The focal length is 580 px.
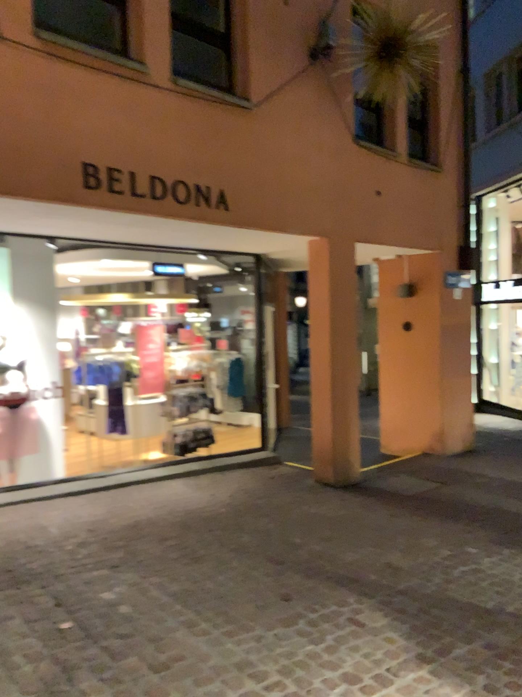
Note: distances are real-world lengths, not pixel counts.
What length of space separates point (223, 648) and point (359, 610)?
2.85ft

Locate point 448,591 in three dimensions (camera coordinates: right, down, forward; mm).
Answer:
(1162, 1537, 3594)

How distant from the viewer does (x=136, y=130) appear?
427 cm

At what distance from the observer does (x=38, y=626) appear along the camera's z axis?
9.52ft

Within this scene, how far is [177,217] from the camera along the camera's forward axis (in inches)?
179

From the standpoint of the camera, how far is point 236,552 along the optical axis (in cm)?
402

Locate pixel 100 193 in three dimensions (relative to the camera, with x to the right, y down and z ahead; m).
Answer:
(-1.11, -1.03, 4.08)

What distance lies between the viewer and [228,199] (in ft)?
16.0

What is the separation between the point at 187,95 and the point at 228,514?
342cm

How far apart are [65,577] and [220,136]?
11.5 ft

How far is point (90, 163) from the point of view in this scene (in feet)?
13.1

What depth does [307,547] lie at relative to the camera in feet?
13.8

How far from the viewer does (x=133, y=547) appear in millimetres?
4016

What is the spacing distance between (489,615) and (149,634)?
189 centimetres

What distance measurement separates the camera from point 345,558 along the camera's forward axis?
13.3 feet

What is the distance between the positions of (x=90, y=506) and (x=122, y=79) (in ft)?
11.1

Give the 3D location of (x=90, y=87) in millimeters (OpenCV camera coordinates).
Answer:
(-1166, -1736, 4000)
